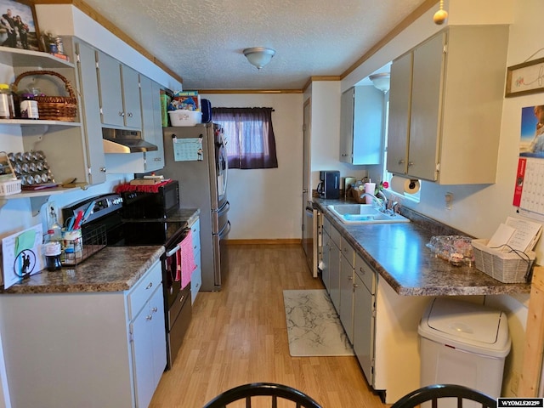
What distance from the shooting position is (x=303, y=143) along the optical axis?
509 centimetres

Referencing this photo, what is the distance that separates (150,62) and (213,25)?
3.39 feet

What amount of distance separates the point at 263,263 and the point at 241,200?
117 cm

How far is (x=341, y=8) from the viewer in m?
2.12

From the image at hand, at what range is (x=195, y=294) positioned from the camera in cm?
333

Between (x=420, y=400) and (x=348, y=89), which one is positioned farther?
(x=348, y=89)

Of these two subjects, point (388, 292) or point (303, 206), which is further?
point (303, 206)

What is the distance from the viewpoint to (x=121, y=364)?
174 cm

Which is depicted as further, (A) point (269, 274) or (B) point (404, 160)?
(A) point (269, 274)

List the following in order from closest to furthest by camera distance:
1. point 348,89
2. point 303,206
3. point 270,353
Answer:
point 270,353
point 348,89
point 303,206

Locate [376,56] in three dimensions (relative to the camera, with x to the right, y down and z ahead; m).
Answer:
(0.89, -1.26, 2.97)

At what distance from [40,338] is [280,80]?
148 inches

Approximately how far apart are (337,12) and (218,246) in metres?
2.45

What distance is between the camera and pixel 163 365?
2.28 metres

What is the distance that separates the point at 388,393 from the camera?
206 centimetres

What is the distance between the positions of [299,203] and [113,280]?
3881 mm

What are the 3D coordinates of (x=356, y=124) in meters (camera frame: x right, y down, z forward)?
(0.90, -0.85, 3.70)

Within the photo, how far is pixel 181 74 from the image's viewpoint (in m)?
4.07

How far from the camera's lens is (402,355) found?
2.02m

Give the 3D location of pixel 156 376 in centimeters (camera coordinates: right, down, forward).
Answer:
(-71, 106, 212)

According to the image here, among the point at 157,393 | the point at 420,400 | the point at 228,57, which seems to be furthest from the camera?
the point at 228,57

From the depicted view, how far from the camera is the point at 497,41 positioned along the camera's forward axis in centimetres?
179

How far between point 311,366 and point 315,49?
2585 mm
